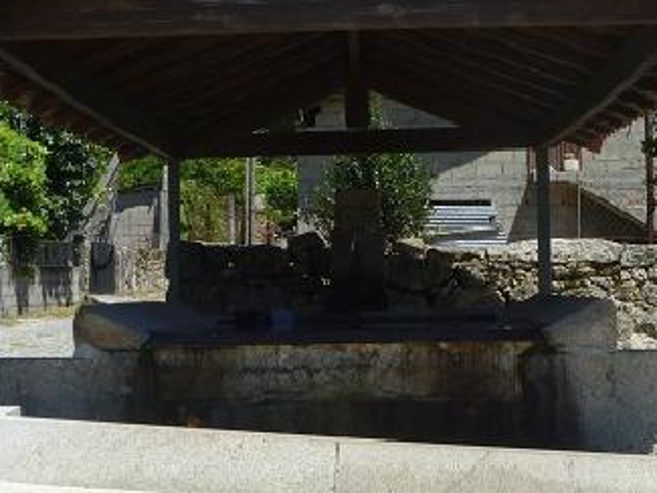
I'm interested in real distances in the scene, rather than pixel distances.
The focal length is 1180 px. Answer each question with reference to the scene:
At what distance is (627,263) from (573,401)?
7.92 meters

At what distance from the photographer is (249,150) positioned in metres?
11.5

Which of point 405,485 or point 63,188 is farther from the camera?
point 63,188

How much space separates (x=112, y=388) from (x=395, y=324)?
2823 millimetres

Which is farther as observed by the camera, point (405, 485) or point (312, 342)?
point (312, 342)

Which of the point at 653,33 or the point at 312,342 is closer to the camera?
the point at 653,33

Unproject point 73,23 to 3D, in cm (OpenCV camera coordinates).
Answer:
(-137, -121, 640)

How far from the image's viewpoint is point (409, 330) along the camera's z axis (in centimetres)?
875

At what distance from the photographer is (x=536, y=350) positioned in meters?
7.65

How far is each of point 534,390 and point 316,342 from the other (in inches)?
58.1

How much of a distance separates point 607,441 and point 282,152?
17.5ft

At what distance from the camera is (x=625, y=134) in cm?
2990

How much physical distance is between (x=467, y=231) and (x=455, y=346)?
1829cm

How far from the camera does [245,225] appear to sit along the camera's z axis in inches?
1101

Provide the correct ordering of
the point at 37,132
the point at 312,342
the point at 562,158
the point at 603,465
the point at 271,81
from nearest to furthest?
the point at 603,465, the point at 312,342, the point at 271,81, the point at 37,132, the point at 562,158

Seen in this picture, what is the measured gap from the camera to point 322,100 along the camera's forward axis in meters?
11.5

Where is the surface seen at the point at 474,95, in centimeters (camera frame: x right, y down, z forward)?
(136, -140, 1099)

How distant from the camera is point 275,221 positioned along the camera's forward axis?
31918 millimetres

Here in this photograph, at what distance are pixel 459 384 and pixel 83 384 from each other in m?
2.46

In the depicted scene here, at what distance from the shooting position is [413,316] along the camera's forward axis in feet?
34.0

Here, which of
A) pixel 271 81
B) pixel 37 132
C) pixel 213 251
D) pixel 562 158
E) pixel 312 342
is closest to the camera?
pixel 312 342

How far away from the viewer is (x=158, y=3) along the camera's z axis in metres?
6.35

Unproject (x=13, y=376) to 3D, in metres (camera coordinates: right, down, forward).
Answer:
(-1.91, 0.79, 7.20)
